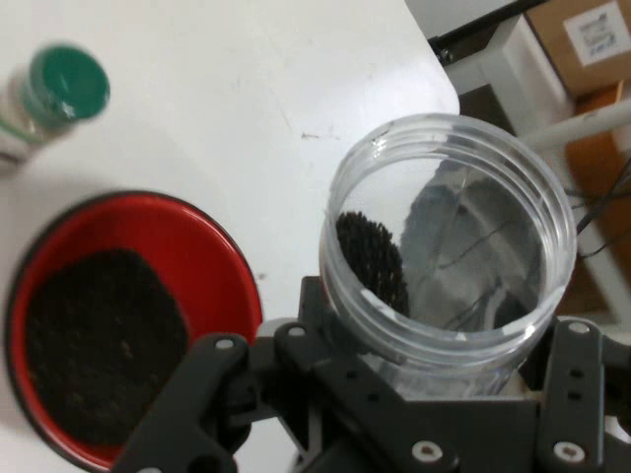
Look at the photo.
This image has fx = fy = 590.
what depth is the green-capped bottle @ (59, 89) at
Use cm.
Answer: About 27.0 cm.
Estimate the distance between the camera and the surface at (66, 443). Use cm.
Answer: About 28.6 cm.
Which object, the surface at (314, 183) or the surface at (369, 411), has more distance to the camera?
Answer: The surface at (314, 183).
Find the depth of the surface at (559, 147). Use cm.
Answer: About 112.9 cm.
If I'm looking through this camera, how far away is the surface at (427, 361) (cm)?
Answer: About 14.5 cm.
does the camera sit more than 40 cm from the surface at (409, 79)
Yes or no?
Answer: Yes.
